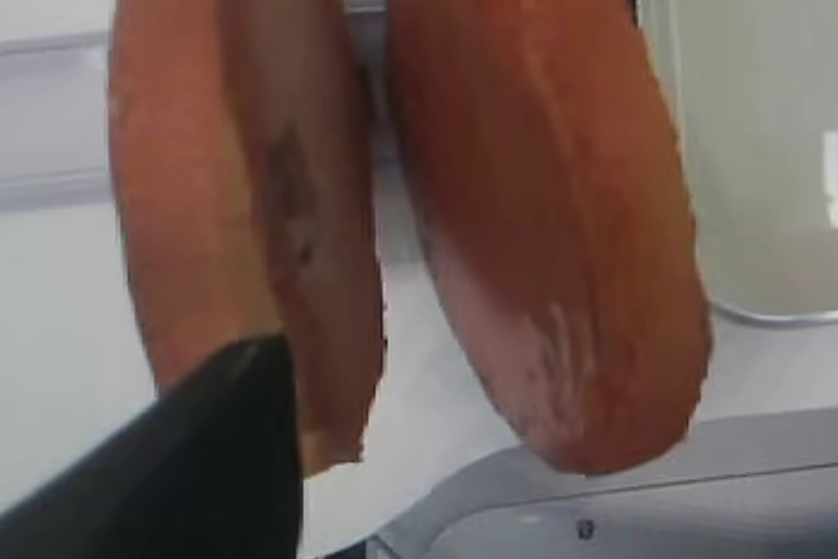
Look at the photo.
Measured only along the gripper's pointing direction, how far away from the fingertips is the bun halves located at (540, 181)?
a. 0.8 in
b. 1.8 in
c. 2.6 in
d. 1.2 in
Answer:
b
